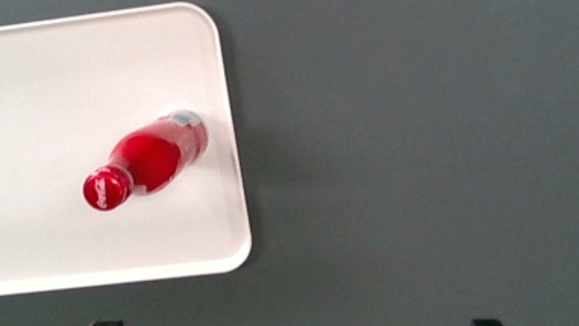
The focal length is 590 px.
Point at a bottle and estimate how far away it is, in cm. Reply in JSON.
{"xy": [150, 155], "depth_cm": 44.3}
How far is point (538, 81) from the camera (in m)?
0.557
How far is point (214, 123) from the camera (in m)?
0.569
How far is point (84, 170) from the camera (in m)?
0.580
